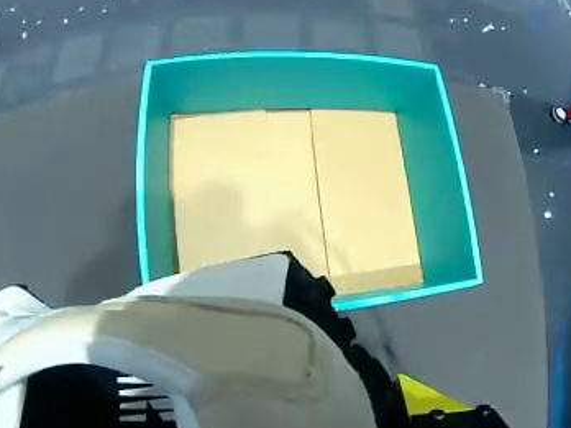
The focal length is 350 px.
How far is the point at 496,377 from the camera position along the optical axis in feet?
1.539

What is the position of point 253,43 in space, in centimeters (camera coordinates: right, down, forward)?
(-18.2, -78.5, 147.4)

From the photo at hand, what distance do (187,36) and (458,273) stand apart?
5.096 ft

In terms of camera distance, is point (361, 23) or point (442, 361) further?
point (361, 23)

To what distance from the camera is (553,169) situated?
156.0 centimetres

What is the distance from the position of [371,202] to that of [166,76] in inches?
13.23

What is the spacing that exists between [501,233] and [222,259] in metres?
0.469

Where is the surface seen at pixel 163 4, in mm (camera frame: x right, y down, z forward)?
(-683, -1069, 1474)

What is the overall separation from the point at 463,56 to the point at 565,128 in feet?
2.791

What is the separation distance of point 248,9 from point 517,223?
1.566 metres

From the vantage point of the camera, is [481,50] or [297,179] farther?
[481,50]

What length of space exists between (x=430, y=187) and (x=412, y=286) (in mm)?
148

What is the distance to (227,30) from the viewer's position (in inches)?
58.05

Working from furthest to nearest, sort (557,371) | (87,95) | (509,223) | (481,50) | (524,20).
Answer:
(524,20), (481,50), (557,371), (509,223), (87,95)

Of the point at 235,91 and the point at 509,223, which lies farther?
the point at 509,223

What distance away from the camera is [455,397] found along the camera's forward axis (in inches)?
17.86

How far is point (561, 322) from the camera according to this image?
135.2 cm

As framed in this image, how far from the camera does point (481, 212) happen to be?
531mm

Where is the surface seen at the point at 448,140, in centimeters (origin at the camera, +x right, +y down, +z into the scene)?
(20.2, -9.9, 40.0)

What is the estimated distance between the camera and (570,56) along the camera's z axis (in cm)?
191.2

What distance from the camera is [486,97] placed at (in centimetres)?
59.0

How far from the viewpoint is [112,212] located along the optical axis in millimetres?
460

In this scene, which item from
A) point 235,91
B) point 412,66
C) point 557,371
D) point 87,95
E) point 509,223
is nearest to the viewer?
point 412,66
